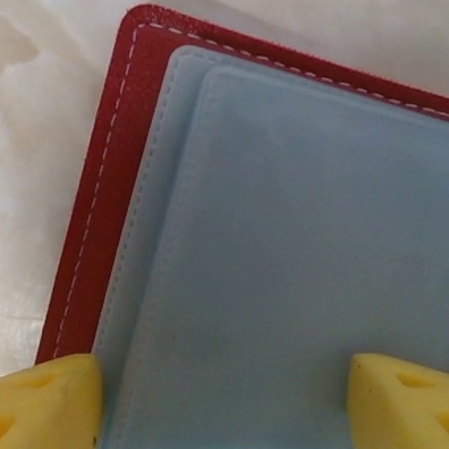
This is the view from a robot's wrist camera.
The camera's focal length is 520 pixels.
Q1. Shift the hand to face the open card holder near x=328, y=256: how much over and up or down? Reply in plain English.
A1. Go 1.7 cm to the right and 2.3 cm up.

